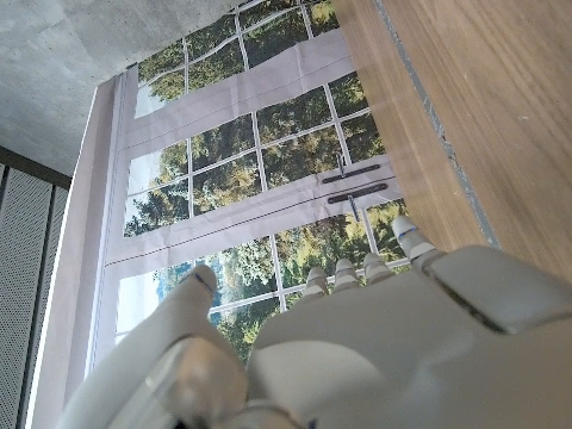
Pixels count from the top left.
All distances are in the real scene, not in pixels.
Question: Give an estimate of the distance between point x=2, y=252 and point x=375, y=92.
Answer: Roughly 1.481 m

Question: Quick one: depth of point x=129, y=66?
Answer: Roughly 0.991 m

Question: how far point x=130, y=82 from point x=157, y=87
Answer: Roughly 0.139 m

